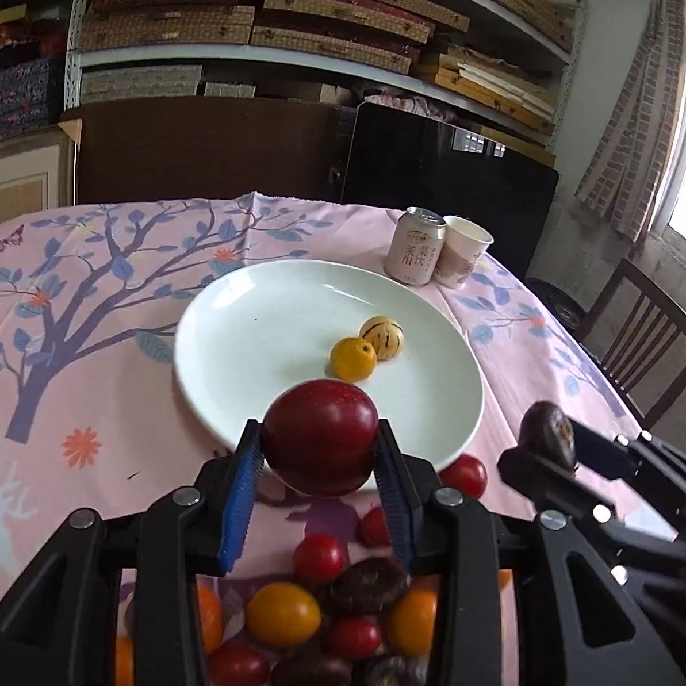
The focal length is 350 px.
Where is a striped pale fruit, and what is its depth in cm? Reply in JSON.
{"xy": [386, 336], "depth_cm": 30.0}
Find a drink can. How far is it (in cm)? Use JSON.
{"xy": [418, 238], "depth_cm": 40.1}
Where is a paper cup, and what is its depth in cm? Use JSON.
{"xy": [466, 243], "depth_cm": 40.8}
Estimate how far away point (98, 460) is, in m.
0.20
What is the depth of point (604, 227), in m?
1.05
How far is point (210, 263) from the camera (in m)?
0.40
